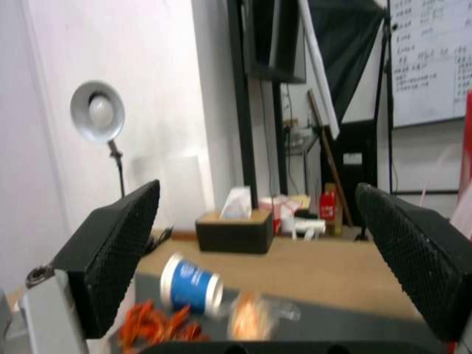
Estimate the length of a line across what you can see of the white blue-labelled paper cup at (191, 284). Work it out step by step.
True size: about 13.5 cm
Edge pixels: (161, 278), (222, 290)
Apparent size = sqrt((222 - 161)^2 + (290 - 278)^2) = 62 px
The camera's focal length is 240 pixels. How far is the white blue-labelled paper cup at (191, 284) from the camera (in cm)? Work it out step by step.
Depth = focal length * true size / apparent size = 240 * 13.5 / 62 = 52.3 cm
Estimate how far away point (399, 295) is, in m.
0.481
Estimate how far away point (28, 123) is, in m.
1.066
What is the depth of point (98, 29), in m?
0.930
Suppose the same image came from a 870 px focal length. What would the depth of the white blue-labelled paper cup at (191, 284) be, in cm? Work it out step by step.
Depth = focal length * true size / apparent size = 870 * 13.5 / 62 = 189.4 cm
